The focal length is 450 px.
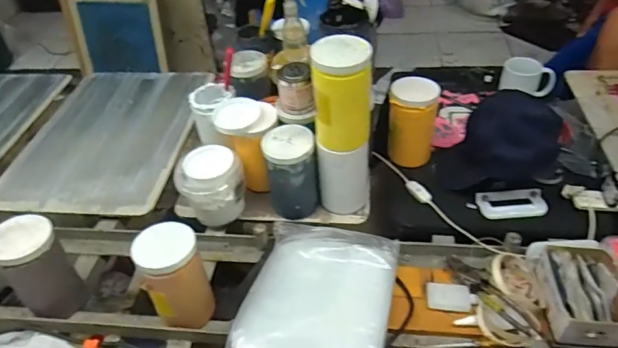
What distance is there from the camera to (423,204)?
91.3 centimetres

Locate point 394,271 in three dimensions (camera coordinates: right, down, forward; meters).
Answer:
(0.148, 0.170, 0.790)

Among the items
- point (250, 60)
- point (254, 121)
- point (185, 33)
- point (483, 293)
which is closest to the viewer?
point (483, 293)

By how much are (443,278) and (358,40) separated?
437 millimetres

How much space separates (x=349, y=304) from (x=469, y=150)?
1.219ft

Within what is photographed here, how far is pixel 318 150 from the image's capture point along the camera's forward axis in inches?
32.53

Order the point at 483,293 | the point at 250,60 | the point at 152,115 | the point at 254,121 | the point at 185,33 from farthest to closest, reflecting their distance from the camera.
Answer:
the point at 185,33, the point at 152,115, the point at 250,60, the point at 254,121, the point at 483,293

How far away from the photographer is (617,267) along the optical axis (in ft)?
2.293

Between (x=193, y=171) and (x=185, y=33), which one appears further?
(x=185, y=33)

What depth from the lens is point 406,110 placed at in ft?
2.910

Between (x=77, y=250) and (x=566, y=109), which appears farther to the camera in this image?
(x=566, y=109)

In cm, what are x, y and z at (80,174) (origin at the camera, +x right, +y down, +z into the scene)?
(-53.4, 0.2, 105.9)

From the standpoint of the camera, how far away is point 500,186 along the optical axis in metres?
0.916

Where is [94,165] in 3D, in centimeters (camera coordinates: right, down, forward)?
(-51.0, -2.1, 108.0)

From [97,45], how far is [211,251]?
185.1cm

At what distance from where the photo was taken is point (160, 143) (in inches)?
43.96

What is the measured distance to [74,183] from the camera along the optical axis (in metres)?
1.038

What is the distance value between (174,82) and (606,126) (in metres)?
1.094

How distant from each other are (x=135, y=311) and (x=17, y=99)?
0.871 meters

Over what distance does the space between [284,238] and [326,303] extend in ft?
0.551

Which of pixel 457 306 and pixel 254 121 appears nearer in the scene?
pixel 457 306

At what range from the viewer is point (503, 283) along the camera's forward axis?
72.9 cm

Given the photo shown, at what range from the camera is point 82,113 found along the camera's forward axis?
1247 mm
